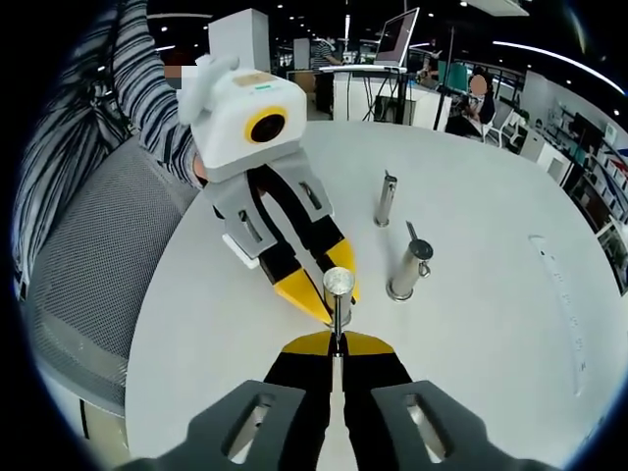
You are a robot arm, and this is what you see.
Is the spot at pixel <441, 385> less than 0.08 metres away from where the picture was taken? True or false?

false

Give the 3D distance separating the spot at pixel <451, 254> and the spot at pixel <296, 87>. Report lengths in m. Roughly is fine.

roughly 0.23 metres

distance from camera to the spot at pixel <336, 91>? Report lengths in m. Roughly is fine.

roughly 1.64 metres

Tell me the distance between the camera and the spot at pixel <399, 135>. Report lengths in m. Roughly is fine.

roughly 0.45 metres

What's the camera depth reading for the spot at pixel <262, 124>? Report lengths in m. Roughly is fine.

roughly 0.10 metres

